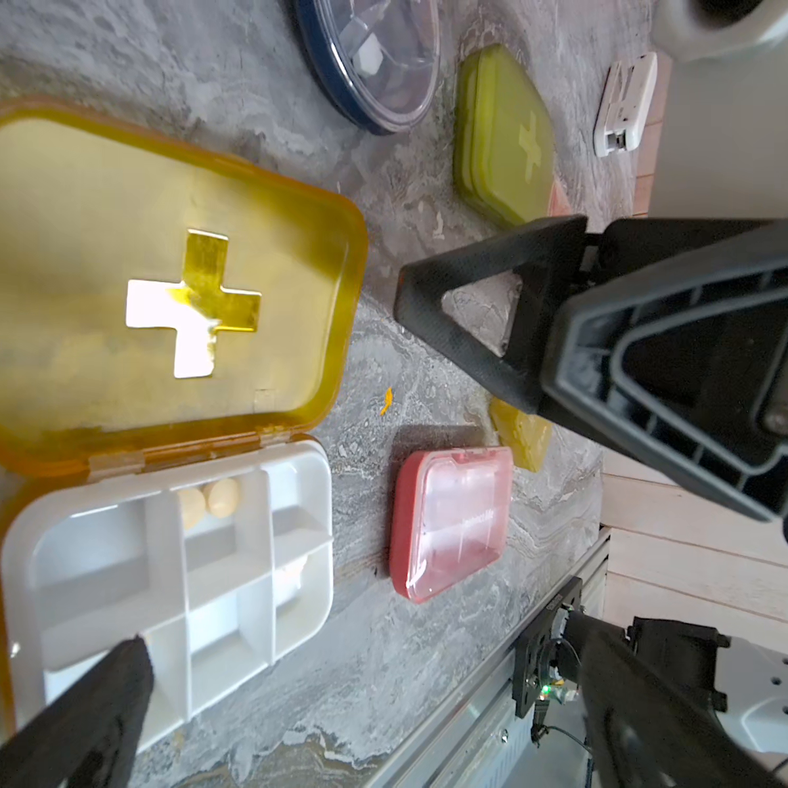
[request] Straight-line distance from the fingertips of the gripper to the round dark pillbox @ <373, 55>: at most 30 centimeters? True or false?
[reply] True.
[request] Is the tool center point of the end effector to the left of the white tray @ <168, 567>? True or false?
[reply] False.
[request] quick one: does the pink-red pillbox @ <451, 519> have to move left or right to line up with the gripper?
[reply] Left.
